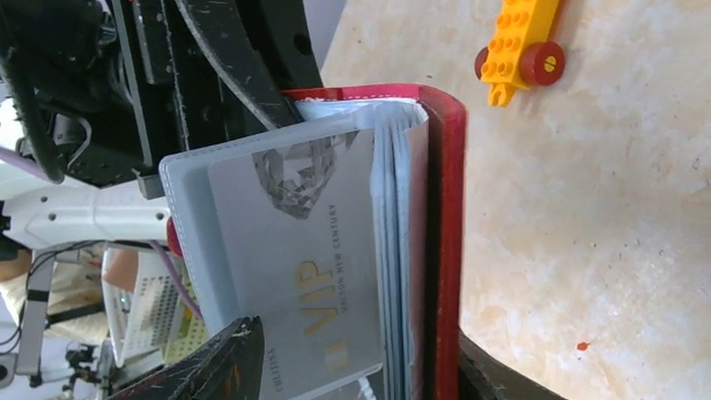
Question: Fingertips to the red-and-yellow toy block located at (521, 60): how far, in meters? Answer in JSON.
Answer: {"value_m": 0.25}

